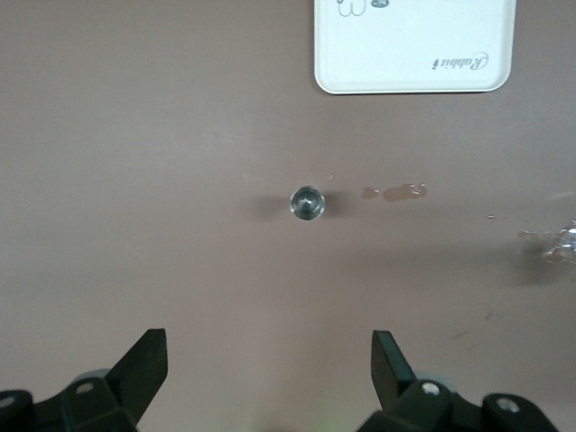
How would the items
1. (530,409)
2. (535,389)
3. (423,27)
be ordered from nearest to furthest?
(530,409) → (423,27) → (535,389)

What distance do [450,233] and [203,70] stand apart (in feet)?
1.642

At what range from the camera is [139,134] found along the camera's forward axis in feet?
1.951

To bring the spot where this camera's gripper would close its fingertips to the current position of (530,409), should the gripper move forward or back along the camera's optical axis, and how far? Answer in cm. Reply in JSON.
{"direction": "back", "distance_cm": 6.9}

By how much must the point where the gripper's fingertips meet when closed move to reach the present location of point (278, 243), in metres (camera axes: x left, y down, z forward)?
(0.011, -0.021, 0.452)

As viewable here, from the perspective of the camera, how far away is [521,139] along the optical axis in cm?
57.1

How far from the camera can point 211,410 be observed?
0.672 metres

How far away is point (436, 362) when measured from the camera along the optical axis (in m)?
0.638

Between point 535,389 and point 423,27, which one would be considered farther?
point 535,389

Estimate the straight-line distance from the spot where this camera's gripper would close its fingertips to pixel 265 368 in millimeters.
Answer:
537

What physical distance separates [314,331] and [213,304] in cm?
19.1

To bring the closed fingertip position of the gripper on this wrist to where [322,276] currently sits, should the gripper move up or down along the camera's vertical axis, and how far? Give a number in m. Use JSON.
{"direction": "down", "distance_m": 0.039}

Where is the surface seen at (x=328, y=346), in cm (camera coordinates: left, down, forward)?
(-6.9, 23.3, 64.2)

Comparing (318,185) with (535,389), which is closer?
(318,185)

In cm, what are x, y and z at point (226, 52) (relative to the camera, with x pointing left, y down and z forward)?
(10.6, -27.4, 56.9)

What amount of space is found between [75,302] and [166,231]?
0.229m

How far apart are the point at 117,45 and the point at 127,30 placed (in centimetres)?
3.0

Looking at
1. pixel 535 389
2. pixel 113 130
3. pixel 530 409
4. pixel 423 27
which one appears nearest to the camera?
pixel 530 409

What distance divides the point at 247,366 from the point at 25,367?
1.418 ft

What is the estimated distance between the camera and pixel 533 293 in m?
0.611

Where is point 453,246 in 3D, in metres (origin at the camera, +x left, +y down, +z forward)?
(-0.282, 0.046, 0.604)

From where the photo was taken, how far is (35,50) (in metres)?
0.579

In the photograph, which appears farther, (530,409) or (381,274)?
(381,274)

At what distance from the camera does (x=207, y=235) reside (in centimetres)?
61.8

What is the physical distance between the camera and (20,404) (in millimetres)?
97

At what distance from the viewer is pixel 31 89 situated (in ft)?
1.933

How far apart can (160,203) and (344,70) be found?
0.385 metres
